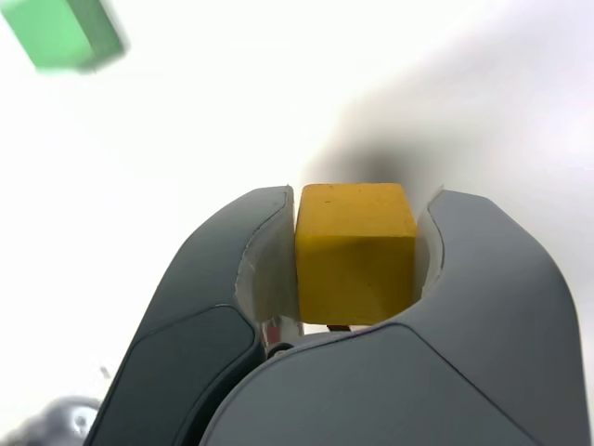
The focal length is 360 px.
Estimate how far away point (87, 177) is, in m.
0.28
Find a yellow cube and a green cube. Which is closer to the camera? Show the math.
Yellow cube: pixel (364, 271), depth ≈ 11.2 cm
Green cube: pixel (60, 32), depth ≈ 21.0 cm
Comparison: 11.2 < 21.0
Closer: yellow cube
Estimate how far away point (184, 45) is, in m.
0.24
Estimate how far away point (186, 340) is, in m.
0.07
